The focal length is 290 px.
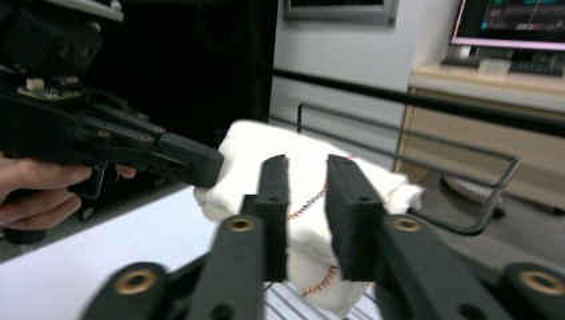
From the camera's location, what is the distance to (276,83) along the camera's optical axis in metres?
1.807

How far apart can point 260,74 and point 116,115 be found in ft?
4.537

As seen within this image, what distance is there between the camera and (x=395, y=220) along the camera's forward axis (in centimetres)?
7.0

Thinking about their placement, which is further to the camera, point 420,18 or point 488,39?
point 488,39

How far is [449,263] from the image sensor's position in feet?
0.181

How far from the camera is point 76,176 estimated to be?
0.164 m

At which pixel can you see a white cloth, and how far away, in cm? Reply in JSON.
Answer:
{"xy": [267, 142], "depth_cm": 20.1}

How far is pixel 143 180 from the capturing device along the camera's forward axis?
167.8 centimetres

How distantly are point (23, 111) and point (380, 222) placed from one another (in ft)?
0.568

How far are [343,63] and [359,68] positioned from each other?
92 mm

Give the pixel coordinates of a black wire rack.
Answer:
(459, 108)

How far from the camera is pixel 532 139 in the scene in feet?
3.475

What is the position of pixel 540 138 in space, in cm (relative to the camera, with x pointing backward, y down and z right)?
(-104.4, -7.9, 93.8)

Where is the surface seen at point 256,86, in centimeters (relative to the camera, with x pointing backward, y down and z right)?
(-154.0, -39.2, -13.5)

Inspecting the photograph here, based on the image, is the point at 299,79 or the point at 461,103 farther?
the point at 299,79

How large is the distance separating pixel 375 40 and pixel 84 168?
135.8cm

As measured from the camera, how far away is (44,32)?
0.499 ft

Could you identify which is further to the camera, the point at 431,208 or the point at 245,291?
the point at 431,208

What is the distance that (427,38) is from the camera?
4.120ft
